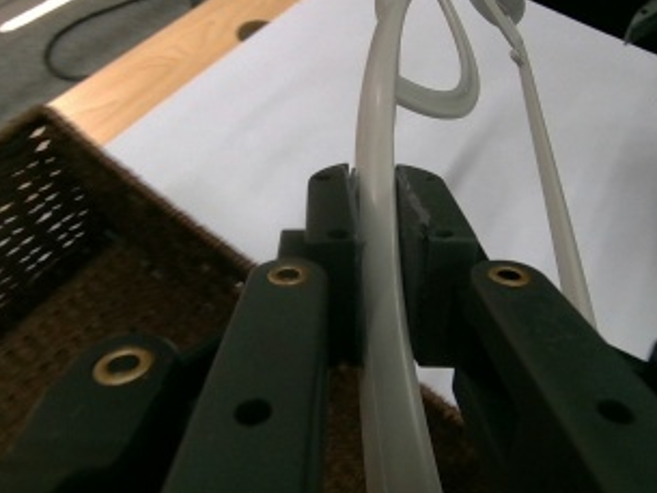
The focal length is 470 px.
Find the difference in distance from the camera, point column 132, row 78 versus point column 309, row 321.
[a] 61.3 cm
[b] 41.0 cm
[c] 27.4 cm
[b] 41.0 cm
Find the difference in distance from the camera, point column 449, row 184 versus point column 496, row 423.
[a] 34.0 cm
[b] 23.6 cm
[c] 49.0 cm
[a] 34.0 cm
What is the depth value of point column 418, row 141?
[a] 82.1 cm
[b] 43.6 cm
[c] 23.2 cm
[b] 43.6 cm
I want to know how far point column 449, row 184 is from point column 539, row 203.
[a] 12.7 cm
[b] 8.2 cm
[c] 19.7 cm
[b] 8.2 cm
